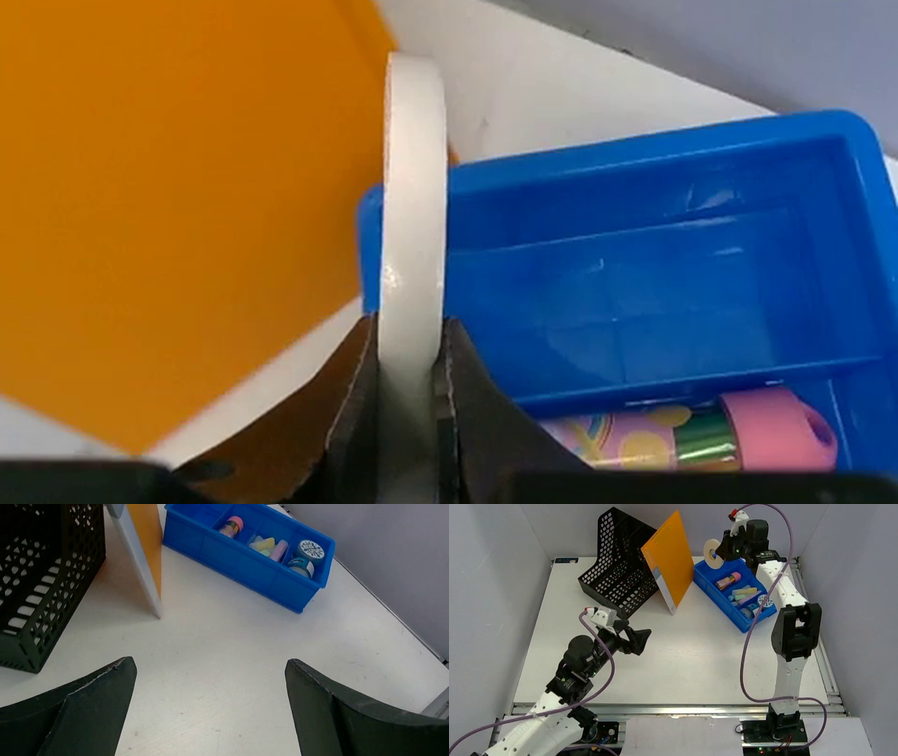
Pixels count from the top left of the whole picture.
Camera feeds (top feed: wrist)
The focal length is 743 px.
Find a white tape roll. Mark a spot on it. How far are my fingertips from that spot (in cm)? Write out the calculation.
Where the fingertips would meet: pixel (413, 337), depth ~ 14.9 cm
White tape roll: pixel (412, 204), depth ~ 12.4 cm
Forward = object depth - fingertip depth = 12.4 - 14.9 = -2.5 cm
Right of the fingertips ~ 0.1 cm
Down from the fingertips ~ -2.5 cm
Straight-line distance = sqrt(forward**2 + right**2 + down**2) = sqrt((-2.5)**2 + 0.1**2 + (-2.5)**2) = 3.5 cm
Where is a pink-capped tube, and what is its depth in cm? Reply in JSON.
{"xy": [749, 432], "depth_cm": 28.4}
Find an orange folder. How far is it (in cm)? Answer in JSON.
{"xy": [67, 112], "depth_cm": 23.7}
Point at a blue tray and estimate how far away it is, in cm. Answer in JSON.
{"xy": [672, 264], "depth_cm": 34.8}
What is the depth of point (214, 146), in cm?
27.3
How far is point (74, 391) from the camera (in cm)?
31.9
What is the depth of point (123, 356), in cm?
32.0
